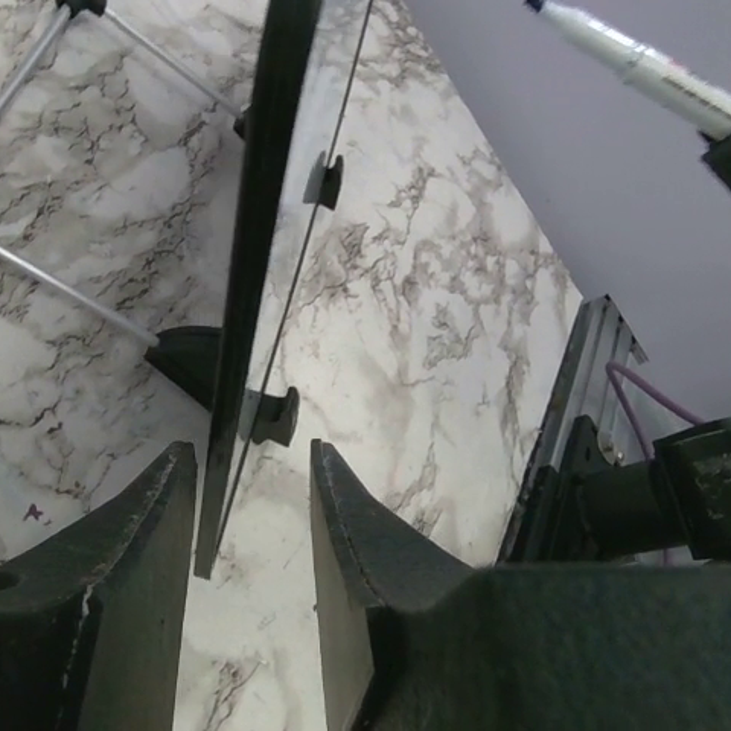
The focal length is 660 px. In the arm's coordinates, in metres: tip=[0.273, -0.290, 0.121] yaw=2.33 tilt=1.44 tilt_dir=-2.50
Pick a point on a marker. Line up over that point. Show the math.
Marker: pixel (705, 105)
Where the gripper would land: (49, 552)
Error right in the picture: about 0.078 m
Error up in the picture: about 0.091 m
Picture right, in the arm's axes = (cos(yaw), sin(yaw)) = (cos(2.33), sin(2.33)) = (-0.688, 0.725)
Picture up, in the arm's axes = (-sin(yaw), cos(yaw)) = (-0.725, -0.688)
Move = error right * picture right + error up * picture up = 0.078 * (-0.688, 0.725) + 0.091 * (-0.725, -0.688) = (-0.120, -0.006) m
Goal = tip + move = (0.273, -0.290) + (-0.120, -0.006) = (0.153, -0.296) m
Length of the move = sqrt((-0.120)^2 + (-0.006)^2) = 0.120 m
Lined up already (within 0.02 m)? 0.120 >= 0.02, so no
